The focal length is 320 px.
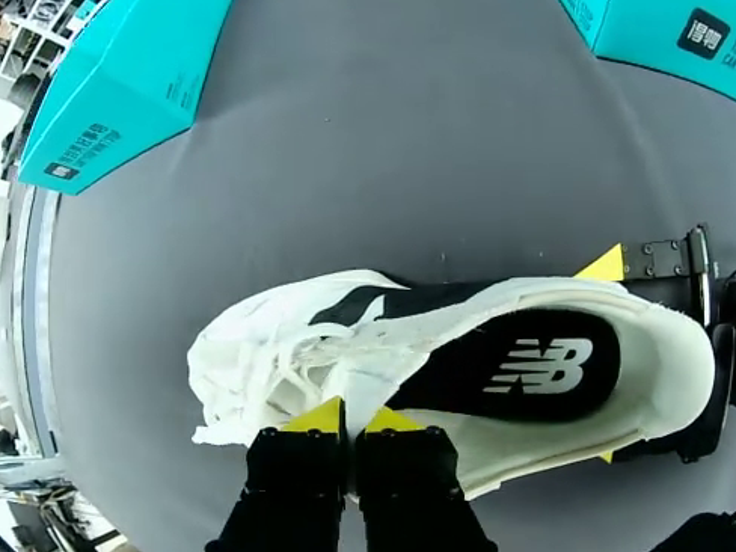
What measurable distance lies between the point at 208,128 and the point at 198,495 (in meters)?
0.390

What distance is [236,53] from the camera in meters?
0.274

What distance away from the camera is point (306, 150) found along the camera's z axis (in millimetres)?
235

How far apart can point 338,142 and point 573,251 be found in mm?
184

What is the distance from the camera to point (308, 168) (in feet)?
0.764

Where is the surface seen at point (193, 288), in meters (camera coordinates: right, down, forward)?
(-0.158, 0.012, 0.259)

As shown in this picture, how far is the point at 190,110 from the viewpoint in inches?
10.71

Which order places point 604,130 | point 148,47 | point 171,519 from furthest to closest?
point 171,519, point 148,47, point 604,130

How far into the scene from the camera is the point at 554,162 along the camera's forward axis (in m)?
0.181

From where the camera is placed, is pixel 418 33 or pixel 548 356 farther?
pixel 418 33

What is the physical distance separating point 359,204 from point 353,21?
19.4 cm

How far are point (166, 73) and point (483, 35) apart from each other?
12.00 inches

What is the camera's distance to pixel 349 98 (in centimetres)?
22.8

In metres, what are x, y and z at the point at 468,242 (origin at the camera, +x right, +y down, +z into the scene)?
(0.064, -0.022, 0.196)

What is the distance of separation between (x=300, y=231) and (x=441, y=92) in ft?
0.492

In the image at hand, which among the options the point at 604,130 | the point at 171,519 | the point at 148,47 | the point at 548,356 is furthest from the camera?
the point at 171,519

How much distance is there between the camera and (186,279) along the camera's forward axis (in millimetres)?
263

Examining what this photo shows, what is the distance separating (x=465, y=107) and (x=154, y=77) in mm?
289

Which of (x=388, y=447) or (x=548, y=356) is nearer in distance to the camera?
(x=388, y=447)

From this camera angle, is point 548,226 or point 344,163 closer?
point 548,226

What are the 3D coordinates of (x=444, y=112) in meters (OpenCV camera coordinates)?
(0.056, -0.118, 0.205)

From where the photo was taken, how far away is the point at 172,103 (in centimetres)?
24.6

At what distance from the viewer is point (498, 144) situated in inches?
7.60
